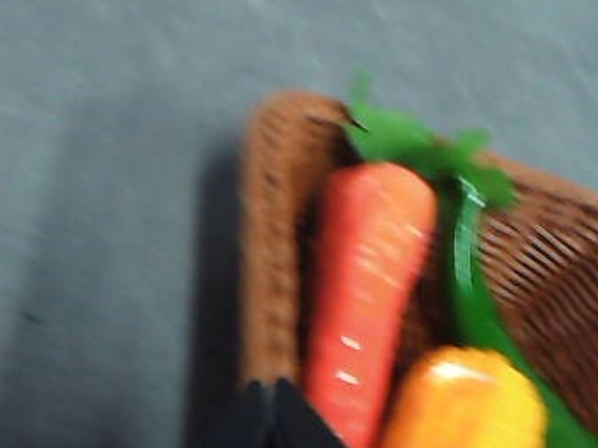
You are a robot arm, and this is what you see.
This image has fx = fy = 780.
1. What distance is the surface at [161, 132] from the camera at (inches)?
14.0 in
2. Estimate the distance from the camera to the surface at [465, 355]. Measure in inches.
10.6 in
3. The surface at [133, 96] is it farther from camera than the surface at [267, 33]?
no
